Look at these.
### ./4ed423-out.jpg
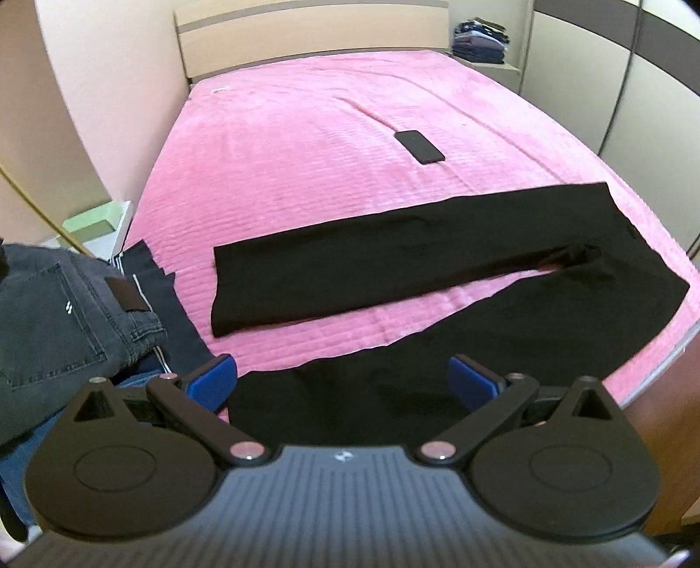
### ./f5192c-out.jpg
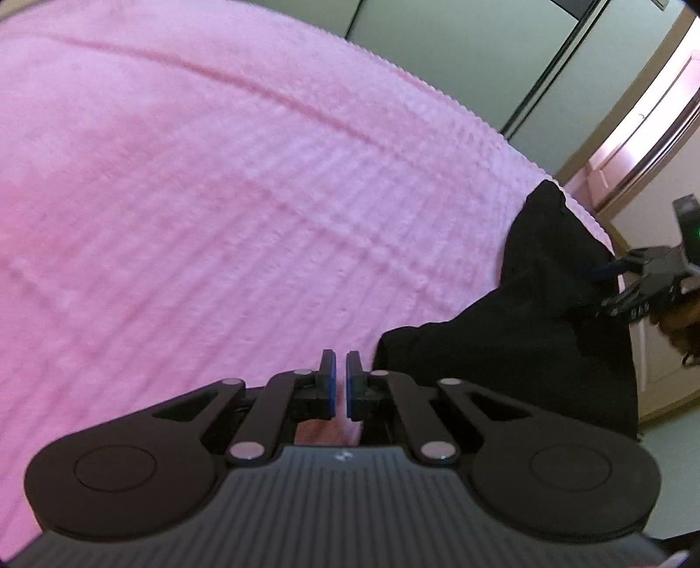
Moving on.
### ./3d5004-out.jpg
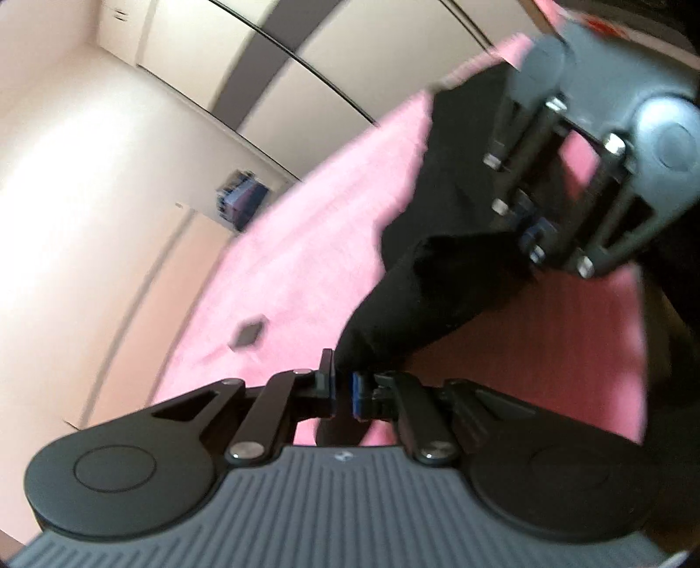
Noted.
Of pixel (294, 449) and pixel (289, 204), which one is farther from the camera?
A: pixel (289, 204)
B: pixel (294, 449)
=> A
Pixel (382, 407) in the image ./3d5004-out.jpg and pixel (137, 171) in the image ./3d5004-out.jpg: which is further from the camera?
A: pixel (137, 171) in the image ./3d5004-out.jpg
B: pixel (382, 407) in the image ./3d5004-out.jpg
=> A
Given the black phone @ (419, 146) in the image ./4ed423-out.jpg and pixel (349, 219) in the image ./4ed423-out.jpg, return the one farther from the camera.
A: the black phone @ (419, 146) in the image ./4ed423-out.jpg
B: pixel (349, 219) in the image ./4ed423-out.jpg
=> A
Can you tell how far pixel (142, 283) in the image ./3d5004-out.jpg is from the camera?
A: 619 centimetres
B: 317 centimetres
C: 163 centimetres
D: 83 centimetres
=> C
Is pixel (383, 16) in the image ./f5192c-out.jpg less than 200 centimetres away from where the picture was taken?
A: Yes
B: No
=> A
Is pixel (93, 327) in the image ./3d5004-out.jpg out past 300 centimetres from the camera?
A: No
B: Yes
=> A
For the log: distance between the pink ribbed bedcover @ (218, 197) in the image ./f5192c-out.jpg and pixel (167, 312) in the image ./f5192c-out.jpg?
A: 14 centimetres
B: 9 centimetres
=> B
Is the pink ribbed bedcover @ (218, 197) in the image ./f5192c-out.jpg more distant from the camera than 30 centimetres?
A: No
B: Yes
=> A
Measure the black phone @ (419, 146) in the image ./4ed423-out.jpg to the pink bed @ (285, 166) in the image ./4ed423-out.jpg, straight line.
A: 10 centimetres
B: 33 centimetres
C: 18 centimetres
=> B
